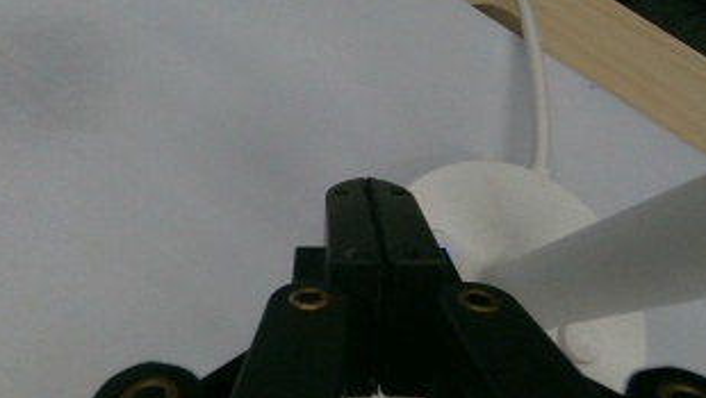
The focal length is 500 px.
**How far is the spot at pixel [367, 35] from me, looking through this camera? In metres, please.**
The camera is 0.231 m from the spot at pixel [367, 35].

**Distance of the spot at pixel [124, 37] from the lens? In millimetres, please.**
The camera is 200 mm from the spot at pixel [124, 37].

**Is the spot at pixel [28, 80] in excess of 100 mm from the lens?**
Yes.

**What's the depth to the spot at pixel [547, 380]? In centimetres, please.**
About 5.8 cm.

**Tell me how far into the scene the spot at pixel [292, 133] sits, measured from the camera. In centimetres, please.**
I'd say 20.3 cm.

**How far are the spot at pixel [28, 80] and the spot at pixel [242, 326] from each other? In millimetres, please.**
I get 128 mm.

